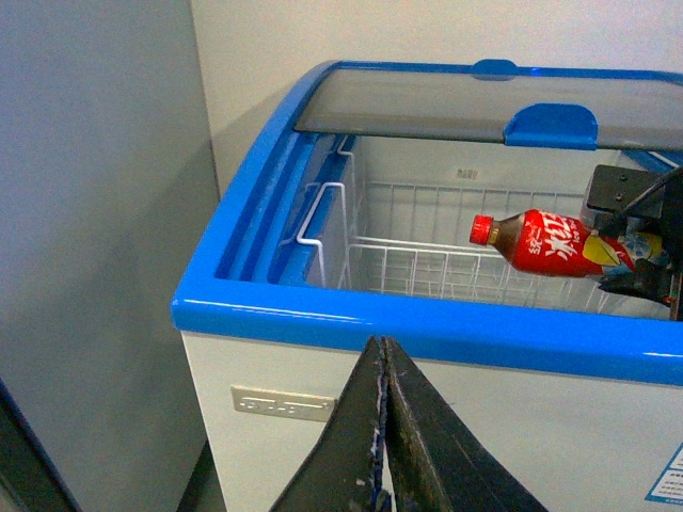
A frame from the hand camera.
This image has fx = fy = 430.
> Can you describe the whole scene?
A white chest freezer with a blue frame stands against a pale wall, next to a large grey surface on the left. Its glass lid is slid partly open, showing white wire racks inside. On the right, a dark gripper holds a bottle on its side, and another dark pointed shape rises from the bottom of the view.
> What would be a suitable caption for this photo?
A robot gripper holds a red-labelled bottle over an open chest freezer with a blue rim.
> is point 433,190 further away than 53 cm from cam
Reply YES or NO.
YES.
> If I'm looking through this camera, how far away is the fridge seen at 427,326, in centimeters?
22.8 cm.
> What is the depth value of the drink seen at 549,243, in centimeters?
34.5 cm.
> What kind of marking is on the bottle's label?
The red label has large white lettering on it, with a yellow patch farther along.
